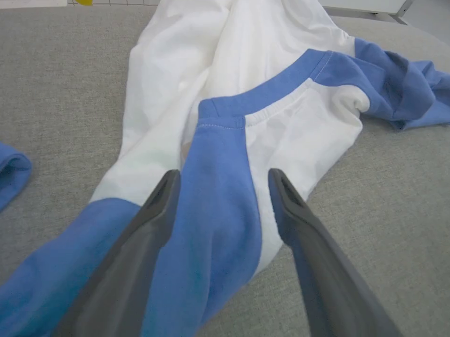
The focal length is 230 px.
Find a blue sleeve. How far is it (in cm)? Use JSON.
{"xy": [419, 95], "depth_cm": 20.4}
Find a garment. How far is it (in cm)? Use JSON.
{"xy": [254, 84], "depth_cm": 20.3}
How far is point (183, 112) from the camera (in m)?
0.162
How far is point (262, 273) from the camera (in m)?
0.137
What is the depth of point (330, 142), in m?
0.192
